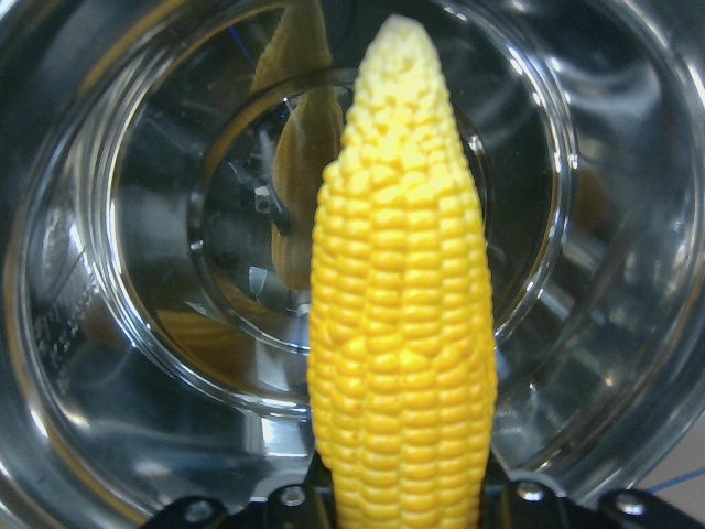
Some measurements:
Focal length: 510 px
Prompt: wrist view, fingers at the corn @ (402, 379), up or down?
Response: Go up to aim at the corn @ (402, 379).

